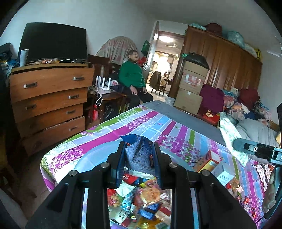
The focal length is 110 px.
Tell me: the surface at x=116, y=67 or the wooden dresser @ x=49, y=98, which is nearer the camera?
The closer one is the wooden dresser @ x=49, y=98.
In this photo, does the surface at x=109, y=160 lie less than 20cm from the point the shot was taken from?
Yes.
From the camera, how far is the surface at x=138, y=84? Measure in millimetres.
Roughly 1736mm.
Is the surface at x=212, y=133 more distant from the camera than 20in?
Yes.
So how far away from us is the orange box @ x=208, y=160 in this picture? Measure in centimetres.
About 37.1cm.
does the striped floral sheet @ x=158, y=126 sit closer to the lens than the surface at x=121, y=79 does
Yes.
